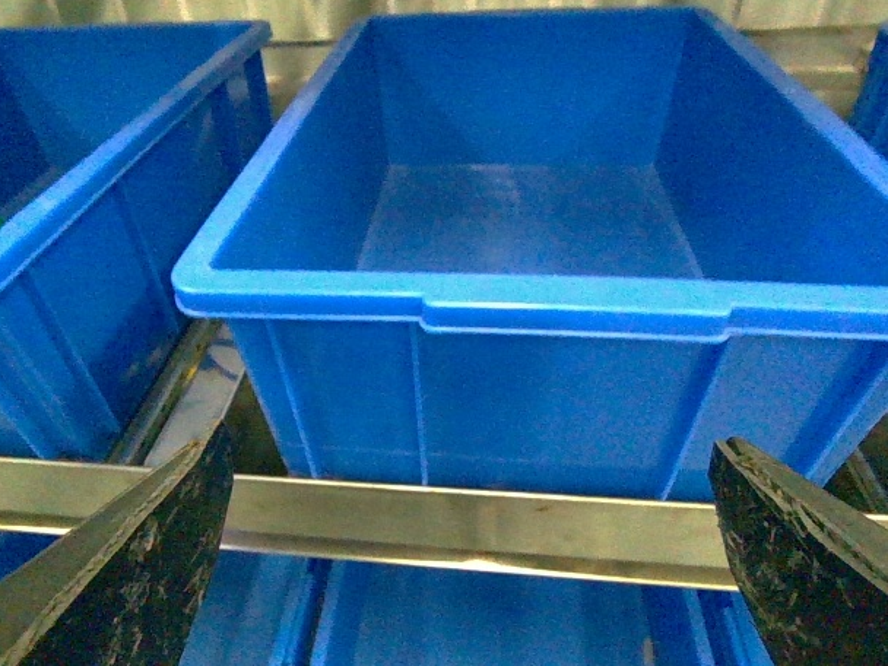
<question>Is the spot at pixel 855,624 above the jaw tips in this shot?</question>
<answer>No.</answer>
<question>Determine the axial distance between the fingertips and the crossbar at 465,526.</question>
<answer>About 6.1 inches.</answer>
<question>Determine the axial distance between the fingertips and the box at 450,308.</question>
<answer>About 5.1 inches.</answer>
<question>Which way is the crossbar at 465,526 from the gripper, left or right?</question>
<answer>Right.</answer>
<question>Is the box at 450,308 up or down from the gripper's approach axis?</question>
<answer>Down.</answer>
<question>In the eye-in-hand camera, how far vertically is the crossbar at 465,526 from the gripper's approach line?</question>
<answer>7.9 inches down.</answer>
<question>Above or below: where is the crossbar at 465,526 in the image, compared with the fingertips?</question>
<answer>Below.</answer>
